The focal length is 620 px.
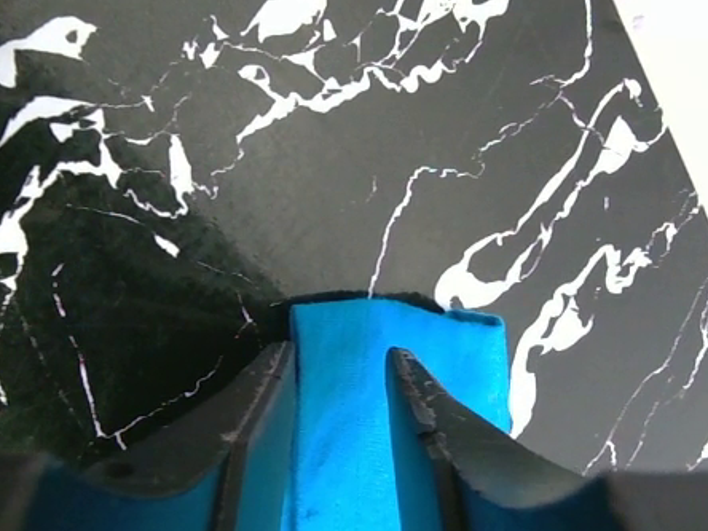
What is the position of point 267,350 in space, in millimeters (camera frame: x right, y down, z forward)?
(-20, 19, 141)

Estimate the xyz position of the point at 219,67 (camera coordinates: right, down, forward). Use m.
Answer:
(-0.029, -0.043, 0.135)

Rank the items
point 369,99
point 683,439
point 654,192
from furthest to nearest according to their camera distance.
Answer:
1. point 683,439
2. point 654,192
3. point 369,99

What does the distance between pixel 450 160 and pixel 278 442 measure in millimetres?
90

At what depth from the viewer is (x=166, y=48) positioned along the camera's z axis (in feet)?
0.424

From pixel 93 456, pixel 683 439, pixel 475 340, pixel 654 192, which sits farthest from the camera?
pixel 683 439

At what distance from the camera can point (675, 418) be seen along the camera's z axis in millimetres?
250

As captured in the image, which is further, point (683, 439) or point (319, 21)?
point (683, 439)

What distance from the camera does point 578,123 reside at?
0.195m

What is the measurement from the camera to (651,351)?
0.234 m

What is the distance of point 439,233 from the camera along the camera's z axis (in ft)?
0.567

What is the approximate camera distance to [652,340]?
0.766 ft

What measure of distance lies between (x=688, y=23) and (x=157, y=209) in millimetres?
187

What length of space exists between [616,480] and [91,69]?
0.120 m

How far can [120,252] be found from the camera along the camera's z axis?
0.426 ft

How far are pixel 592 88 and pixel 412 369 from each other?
4.72 inches

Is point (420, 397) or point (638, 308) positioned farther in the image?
point (638, 308)

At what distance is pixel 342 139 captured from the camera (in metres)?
0.153

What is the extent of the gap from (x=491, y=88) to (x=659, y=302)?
0.113 meters

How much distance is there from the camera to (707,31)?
0.710ft

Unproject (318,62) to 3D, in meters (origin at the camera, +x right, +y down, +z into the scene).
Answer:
(-0.008, -0.047, 0.147)

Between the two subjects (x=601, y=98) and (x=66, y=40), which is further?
(x=601, y=98)

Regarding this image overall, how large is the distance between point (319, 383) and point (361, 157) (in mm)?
57
